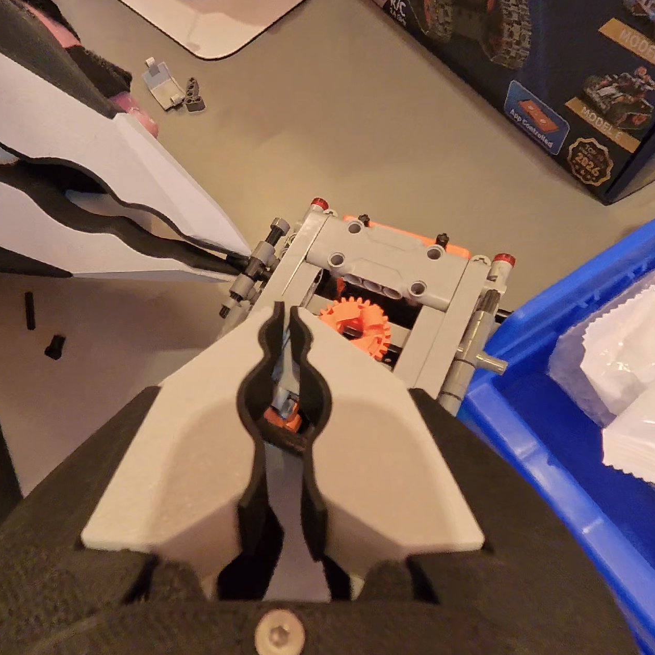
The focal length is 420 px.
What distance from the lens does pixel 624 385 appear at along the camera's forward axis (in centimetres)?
15.5

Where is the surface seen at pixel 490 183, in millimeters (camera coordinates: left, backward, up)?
(-108, -302, 95)

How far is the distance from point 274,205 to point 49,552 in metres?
0.283

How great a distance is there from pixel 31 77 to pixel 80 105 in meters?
0.015

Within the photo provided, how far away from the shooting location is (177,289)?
28.9 cm

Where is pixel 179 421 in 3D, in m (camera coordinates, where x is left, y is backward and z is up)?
(0.030, -0.081, -0.019)

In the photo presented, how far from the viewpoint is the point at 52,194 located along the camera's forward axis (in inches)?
5.86

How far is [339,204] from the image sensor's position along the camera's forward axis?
0.306 m

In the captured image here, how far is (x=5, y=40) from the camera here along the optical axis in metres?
0.119

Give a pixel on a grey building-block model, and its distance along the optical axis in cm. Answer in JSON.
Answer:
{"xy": [385, 249], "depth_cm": 16.3}

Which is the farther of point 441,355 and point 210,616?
point 441,355

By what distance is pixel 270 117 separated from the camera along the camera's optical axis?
0.347 metres

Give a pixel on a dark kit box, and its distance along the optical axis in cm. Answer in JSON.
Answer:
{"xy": [596, 11], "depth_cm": 22.8}

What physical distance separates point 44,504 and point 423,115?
0.347 m

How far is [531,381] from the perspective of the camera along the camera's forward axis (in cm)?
24.3

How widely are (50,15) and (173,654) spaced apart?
213 millimetres

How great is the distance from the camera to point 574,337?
0.189m

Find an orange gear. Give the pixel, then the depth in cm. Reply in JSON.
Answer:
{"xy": [353, 324], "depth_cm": 15.4}
